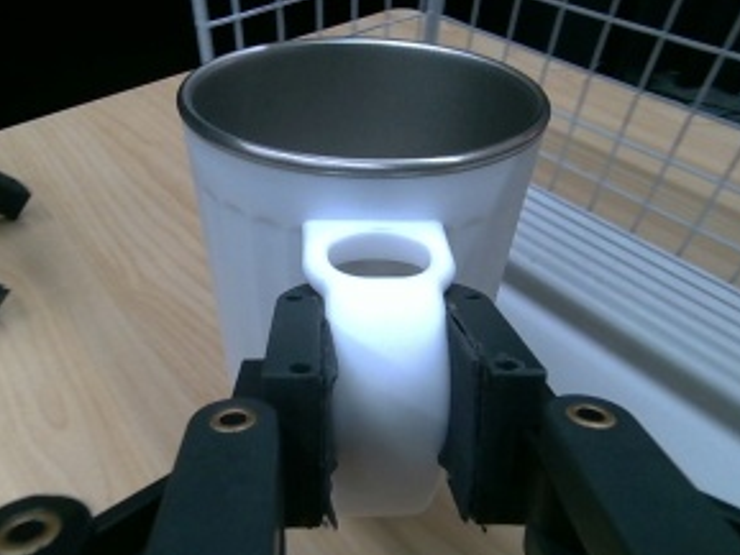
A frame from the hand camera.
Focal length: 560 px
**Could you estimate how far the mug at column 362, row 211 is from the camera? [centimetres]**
Approx. 10 cm.

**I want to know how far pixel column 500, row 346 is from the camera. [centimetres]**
Approx. 8 cm.

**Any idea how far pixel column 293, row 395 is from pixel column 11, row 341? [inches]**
Approx. 9 in.

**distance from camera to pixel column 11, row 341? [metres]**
Approx. 0.25 m.

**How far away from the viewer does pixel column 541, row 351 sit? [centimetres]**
Approx. 24 cm.

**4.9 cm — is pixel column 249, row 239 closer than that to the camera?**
No.

